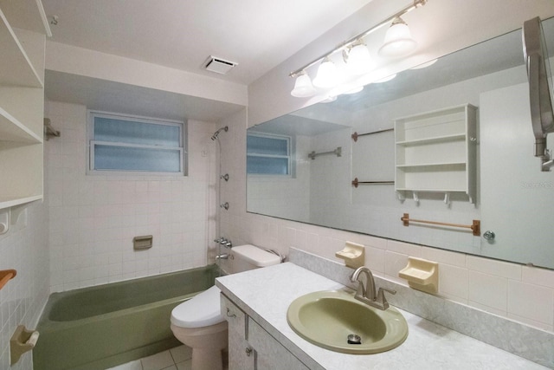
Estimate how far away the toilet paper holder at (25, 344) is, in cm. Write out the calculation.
Edge pixels: (28, 329), (11, 366)
Actual span ≈ 21.1 cm
Apparent span = sqrt((28 - 11)^2 + (366 - 329)^2) = 41 px
Focal length ≈ 240 px
Distance from the camera = focal length * actual span / apparent span = 240 * 21.1 / 41 = 123.5 cm
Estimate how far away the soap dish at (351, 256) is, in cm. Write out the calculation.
Edge pixels: (335, 255), (365, 255)
Actual span ≈ 15.7 cm
Apparent span = 365 - 335 = 30 px
Distance from the camera = focal length * actual span / apparent span = 240 * 15.7 / 30 = 125.6 cm
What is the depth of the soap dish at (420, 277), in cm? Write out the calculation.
Edge pixels: (398, 275), (438, 275)
Actual span ≈ 16.5 cm
Apparent span = 438 - 398 = 40 px
Distance from the camera = focal length * actual span / apparent span = 240 * 16.5 / 40 = 99.0 cm
